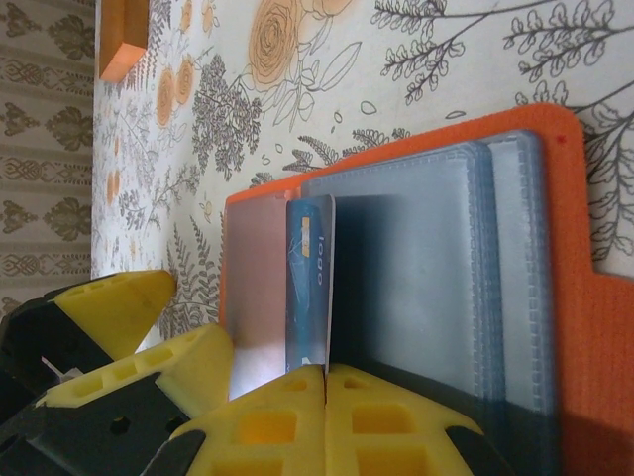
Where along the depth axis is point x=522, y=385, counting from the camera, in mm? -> Roughly 67 mm from the viewpoint.
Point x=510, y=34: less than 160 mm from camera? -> yes
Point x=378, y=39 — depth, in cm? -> About 10.7 cm.
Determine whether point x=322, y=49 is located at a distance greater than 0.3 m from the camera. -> no
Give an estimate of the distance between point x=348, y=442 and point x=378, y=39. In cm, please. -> 9.9 cm or so.
